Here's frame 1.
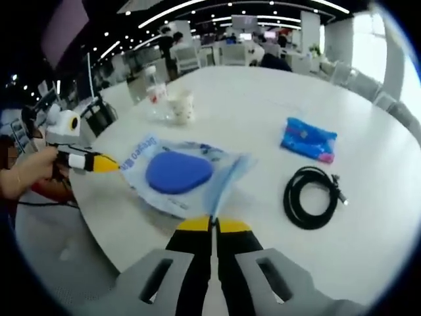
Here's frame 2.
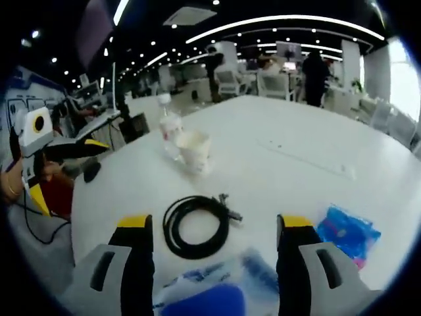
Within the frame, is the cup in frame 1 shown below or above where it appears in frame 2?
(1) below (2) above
(2) above
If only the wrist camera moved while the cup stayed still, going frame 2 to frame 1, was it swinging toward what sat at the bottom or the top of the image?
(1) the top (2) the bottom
(2) the bottom
